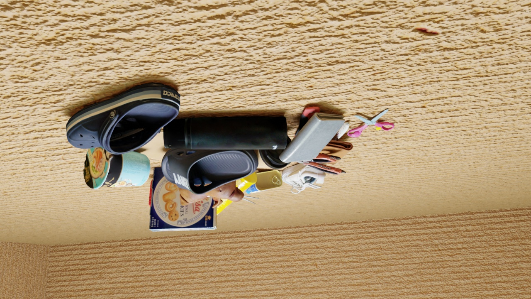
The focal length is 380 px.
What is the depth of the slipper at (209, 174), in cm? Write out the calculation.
Edges: (161, 169), (256, 169)
Real span across the view ≈ 21.6 cm
Span in the image = 256 - 161 = 95 px
Distance from the camera = focal length * real span / span in the image = 380 * 21.6 / 95 = 86.4 cm
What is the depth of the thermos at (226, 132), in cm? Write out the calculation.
Edges: (163, 132), (287, 132)
Real span across the view ≈ 25.4 cm
Span in the image = 287 - 163 = 124 px
Distance from the camera = focal length * real span / span in the image = 380 * 25.4 / 124 = 77.8 cm
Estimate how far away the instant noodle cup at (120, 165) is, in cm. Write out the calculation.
Edges: (83, 169), (150, 169)
Real span across the view ≈ 15.5 cm
Span in the image = 150 - 83 = 67 px
Distance from the camera = focal length * real span / span in the image = 380 * 15.5 / 67 = 87.9 cm
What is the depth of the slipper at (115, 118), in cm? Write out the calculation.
Edges: (68, 142), (179, 95)
Real span across the view ≈ 21.5 cm
Span in the image = sqrt((179 - 68)^2 + (142 - 95)^2) = 121 px
Distance from the camera = focal length * real span / span in the image = 380 * 21.5 / 121 = 67.5 cm
